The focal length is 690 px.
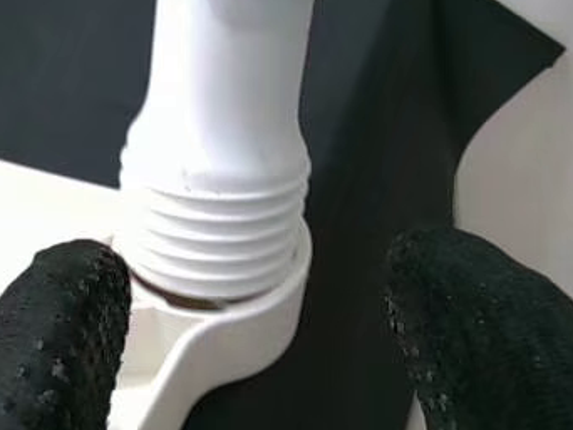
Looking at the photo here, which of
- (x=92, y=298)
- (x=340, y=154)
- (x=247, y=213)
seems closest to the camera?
(x=92, y=298)

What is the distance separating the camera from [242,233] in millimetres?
196

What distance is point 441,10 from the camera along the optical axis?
1.587 feet

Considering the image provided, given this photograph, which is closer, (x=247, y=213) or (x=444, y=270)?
(x=444, y=270)

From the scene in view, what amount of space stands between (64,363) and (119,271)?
1.24 inches

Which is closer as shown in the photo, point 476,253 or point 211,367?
point 476,253

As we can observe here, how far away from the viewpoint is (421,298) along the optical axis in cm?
9.1

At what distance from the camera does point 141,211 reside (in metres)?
0.198

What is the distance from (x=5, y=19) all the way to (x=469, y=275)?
0.380 m

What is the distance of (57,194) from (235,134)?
0.300ft

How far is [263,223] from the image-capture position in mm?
198

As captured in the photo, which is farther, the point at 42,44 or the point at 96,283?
the point at 42,44

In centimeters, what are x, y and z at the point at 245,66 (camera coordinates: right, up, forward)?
(-1.1, 3.9, 17.7)

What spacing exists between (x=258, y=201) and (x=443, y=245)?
0.104 meters

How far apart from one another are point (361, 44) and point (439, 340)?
0.322 meters

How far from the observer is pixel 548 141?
1.792ft

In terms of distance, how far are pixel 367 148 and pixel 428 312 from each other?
245 mm

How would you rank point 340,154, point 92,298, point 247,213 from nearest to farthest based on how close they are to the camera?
point 92,298, point 247,213, point 340,154

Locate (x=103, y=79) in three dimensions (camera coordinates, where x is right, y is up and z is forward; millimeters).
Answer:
(-95, 70, 344)

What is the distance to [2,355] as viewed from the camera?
6.5cm

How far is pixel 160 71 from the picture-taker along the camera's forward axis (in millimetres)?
186

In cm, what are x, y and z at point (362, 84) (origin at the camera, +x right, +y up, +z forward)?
(3.8, 6.6, 35.1)

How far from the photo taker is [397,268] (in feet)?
0.322
